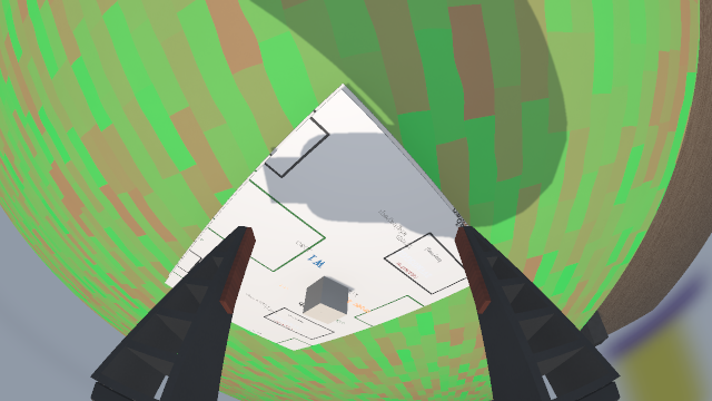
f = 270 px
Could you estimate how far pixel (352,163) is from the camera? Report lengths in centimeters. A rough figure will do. 12
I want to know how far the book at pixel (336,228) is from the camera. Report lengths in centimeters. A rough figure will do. 14
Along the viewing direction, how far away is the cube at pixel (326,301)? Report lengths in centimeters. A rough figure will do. 16
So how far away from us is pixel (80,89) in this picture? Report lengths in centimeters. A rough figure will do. 10
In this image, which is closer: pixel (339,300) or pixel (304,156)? pixel (304,156)
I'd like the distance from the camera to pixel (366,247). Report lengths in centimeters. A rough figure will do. 15
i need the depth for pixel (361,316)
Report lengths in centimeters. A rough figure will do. 21
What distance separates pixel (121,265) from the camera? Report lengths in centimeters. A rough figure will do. 21
